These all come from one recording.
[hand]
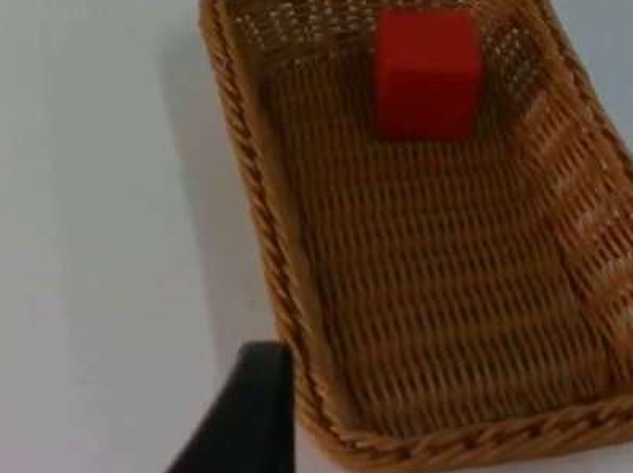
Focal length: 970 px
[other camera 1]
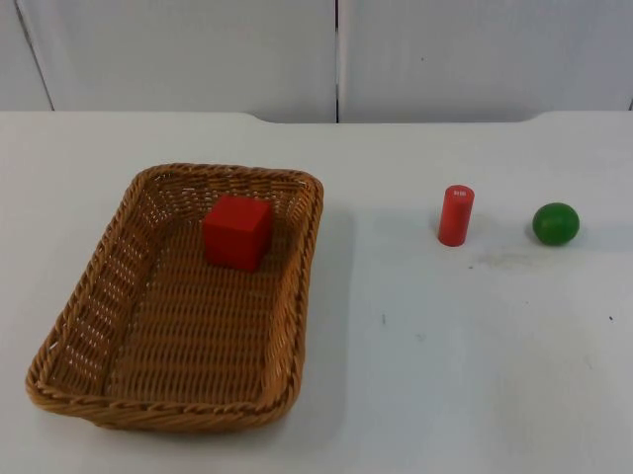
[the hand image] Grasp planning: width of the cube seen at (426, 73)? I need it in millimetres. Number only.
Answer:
54
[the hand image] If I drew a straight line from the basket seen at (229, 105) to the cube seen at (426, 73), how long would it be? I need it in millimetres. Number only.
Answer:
100
